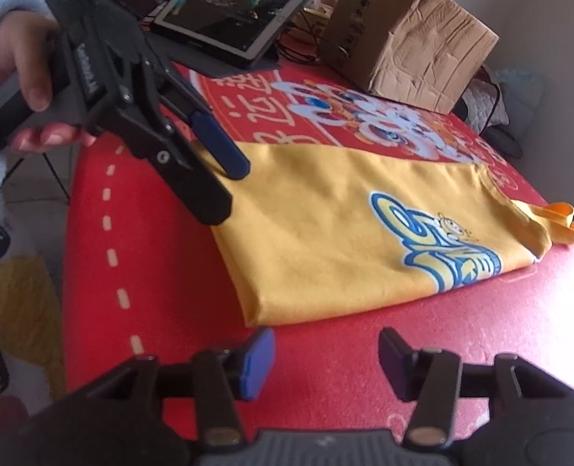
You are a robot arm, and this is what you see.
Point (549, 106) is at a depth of 1123 mm.
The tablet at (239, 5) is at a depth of 480 mm.
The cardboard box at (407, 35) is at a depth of 539 mm.
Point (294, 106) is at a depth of 431 mm.
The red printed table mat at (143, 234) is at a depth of 200 mm.
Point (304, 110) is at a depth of 432 mm.
